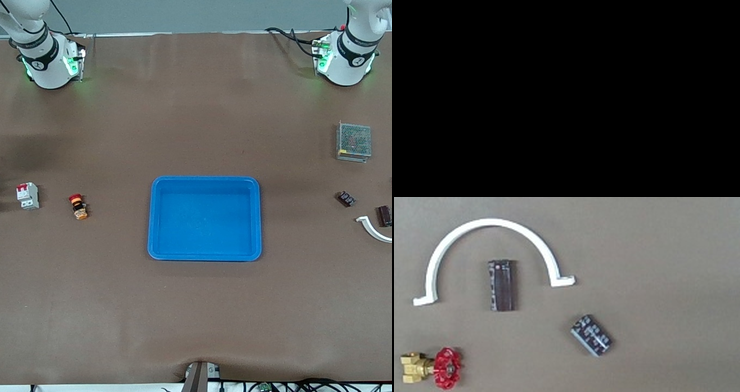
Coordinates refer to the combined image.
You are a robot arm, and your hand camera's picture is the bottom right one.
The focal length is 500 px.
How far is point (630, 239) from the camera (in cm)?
60.9
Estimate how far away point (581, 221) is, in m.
0.610
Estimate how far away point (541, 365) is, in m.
0.644
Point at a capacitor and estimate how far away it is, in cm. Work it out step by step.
Pixel: (502, 286)
Edge pixels: (501, 259), (501, 311)
Span in the image = 311 - 259 = 52 px
True span: about 6.2 cm
Distance = focal length * true span / span in the image = 500 * 6.2 / 52 = 59.6 cm
